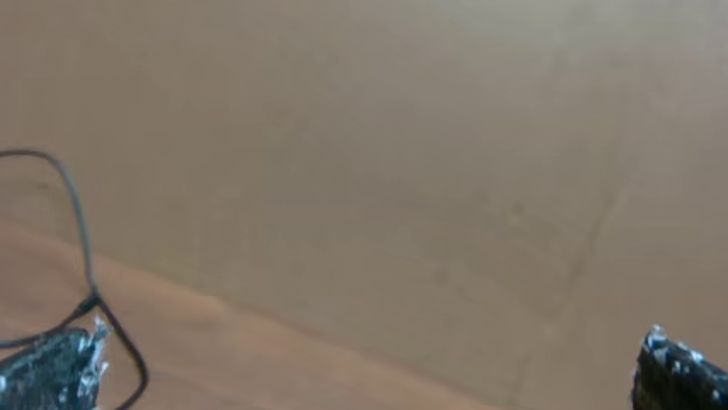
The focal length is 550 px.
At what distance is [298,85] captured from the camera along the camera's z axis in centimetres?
60.6

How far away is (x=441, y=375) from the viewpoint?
68.7 centimetres

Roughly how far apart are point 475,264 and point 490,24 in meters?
0.276

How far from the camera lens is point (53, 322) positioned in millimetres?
492

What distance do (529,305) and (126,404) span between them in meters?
0.449

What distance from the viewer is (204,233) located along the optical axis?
25.20 inches

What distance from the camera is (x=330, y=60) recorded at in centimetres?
60.0

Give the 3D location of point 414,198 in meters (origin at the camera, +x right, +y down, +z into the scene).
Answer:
(0.058, -0.009, 0.637)

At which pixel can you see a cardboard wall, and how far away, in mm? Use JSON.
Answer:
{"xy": [424, 116], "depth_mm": 616}

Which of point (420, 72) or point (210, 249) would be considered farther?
point (210, 249)

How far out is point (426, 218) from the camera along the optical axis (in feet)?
2.109

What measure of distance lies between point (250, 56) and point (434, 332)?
15.16 inches

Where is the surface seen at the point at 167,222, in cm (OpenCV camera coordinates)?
(-22.3, 1.9, 63.6)

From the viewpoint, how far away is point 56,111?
23.91 inches

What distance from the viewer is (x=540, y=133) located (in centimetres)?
62.3

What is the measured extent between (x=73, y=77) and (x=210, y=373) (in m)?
0.352

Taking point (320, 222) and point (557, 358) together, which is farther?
point (557, 358)

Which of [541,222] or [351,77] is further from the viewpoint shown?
[541,222]
